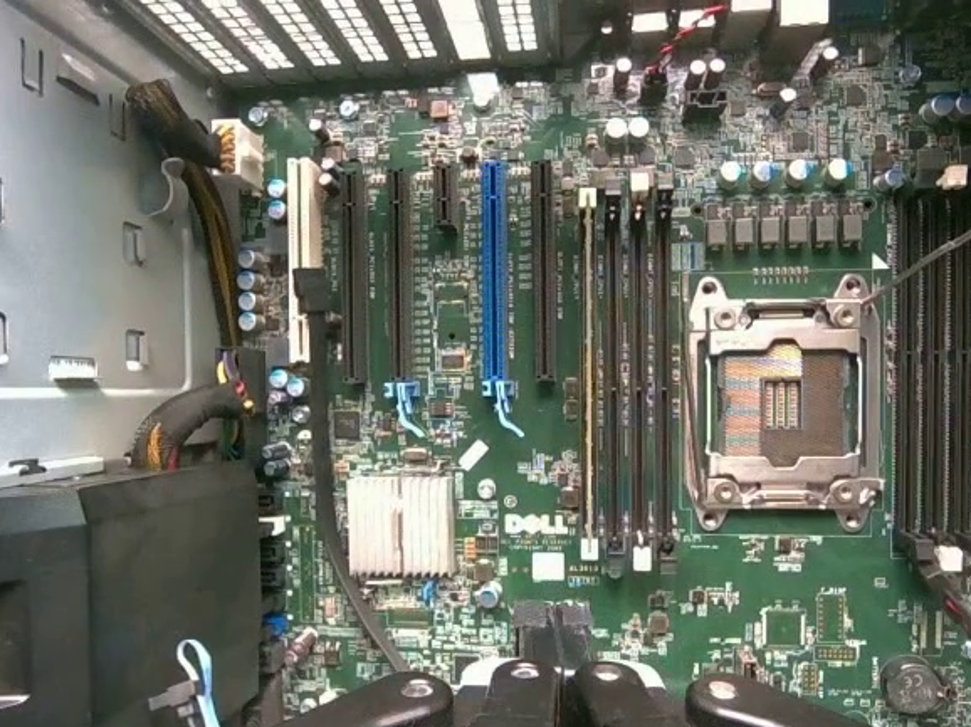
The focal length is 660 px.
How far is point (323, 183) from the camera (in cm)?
27.6
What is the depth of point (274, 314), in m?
0.292
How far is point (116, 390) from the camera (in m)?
0.227
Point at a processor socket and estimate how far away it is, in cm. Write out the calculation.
Location: (782, 378)
Opposite edges: (781, 300), (783, 510)
Size in pixels = √((783 - 781)² + (510 - 300)²) = 210 px
True size ≈ 8.4 cm
Distance from the camera = focal length × true size / size in pixels = 660 × 8.4 / 210 = 26.4 cm
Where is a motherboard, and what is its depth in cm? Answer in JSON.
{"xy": [639, 415], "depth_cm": 27.2}
